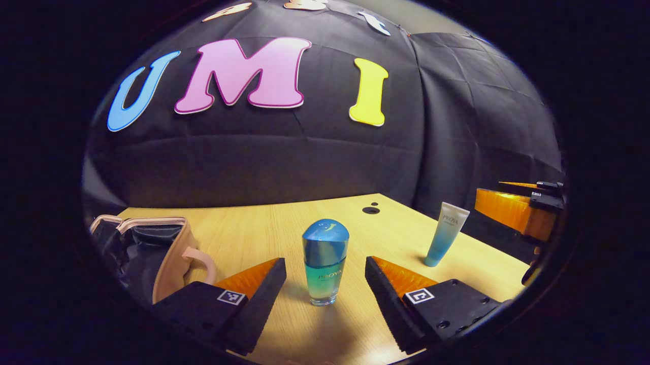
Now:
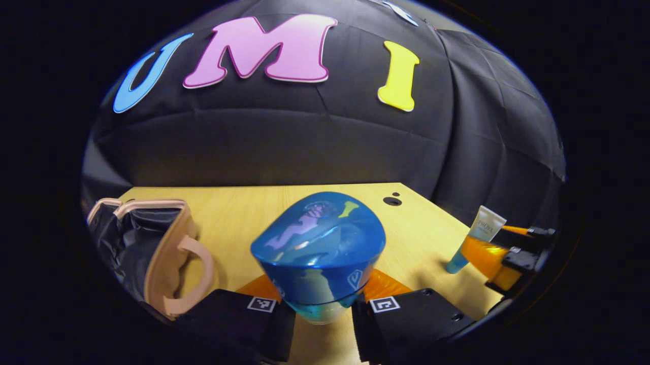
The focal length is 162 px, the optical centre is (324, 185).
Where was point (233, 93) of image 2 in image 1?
[220, 119]
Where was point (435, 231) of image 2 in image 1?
[414, 233]
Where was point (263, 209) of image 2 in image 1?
[254, 225]
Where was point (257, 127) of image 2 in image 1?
[243, 151]
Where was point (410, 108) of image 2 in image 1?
[381, 123]
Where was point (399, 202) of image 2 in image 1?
[377, 210]
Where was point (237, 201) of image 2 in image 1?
[230, 219]
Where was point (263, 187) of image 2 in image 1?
[252, 206]
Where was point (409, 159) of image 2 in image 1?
[384, 171]
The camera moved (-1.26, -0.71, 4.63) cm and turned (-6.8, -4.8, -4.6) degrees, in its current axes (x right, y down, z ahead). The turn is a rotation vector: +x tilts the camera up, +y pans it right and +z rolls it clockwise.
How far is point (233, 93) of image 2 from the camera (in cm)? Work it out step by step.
In image 1: (220, 119)
Lens distortion: too large to triangulate
Estimated depth ≈ 28.2 cm
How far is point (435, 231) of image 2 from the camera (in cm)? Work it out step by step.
In image 1: (414, 233)
Lens distortion: too large to triangulate
Estimated depth ≈ 30.9 cm
